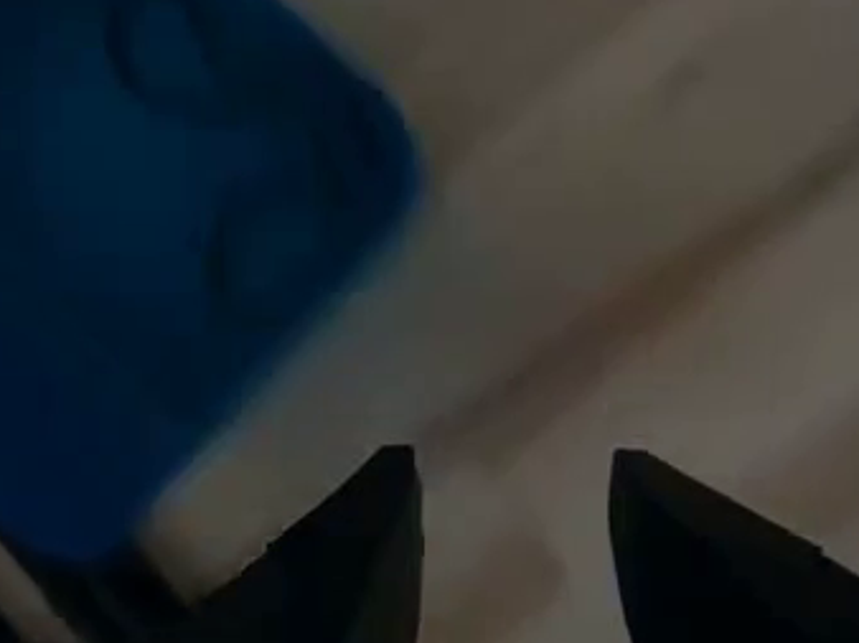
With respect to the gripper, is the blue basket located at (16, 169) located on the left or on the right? left
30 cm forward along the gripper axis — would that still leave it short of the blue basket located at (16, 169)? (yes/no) No
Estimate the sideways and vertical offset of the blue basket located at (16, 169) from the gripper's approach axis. Left by 13.6 cm, up by 2.4 cm
